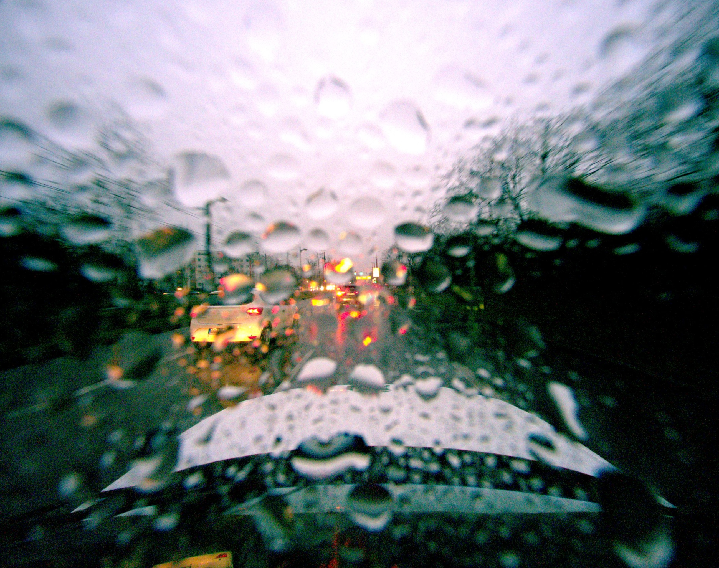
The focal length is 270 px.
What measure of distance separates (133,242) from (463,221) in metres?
17.1

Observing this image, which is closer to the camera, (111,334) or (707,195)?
(111,334)

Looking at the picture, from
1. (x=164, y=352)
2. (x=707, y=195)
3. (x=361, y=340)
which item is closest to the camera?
(x=164, y=352)

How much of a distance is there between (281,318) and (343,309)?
30.8 feet

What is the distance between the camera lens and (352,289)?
17102 mm

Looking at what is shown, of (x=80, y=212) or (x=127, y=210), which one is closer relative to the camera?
(x=127, y=210)

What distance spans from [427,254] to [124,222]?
3375 cm

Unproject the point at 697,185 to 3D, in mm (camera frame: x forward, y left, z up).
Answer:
(8692, -10751, 3097)

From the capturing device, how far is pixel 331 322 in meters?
16.9

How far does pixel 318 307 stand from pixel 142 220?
31.0ft

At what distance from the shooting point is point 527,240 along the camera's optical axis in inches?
781

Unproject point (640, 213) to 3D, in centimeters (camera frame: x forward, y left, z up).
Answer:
(1023, -1048, 260)

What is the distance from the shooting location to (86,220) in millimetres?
18705

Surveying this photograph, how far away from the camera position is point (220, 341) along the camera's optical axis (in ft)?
17.9

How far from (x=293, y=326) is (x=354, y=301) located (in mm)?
8578

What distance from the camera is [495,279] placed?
73.5 ft

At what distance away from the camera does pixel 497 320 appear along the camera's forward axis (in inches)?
386

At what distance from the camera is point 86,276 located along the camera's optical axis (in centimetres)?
3663

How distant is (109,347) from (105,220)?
19.2 m

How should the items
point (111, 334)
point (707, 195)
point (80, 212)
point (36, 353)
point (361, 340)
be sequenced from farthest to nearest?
point (80, 212) → point (361, 340) → point (707, 195) → point (111, 334) → point (36, 353)

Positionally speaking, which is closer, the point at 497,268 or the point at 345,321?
the point at 345,321

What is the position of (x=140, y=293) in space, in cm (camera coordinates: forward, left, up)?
(4170, 3467, -174)

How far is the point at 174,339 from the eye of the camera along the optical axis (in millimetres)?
5525
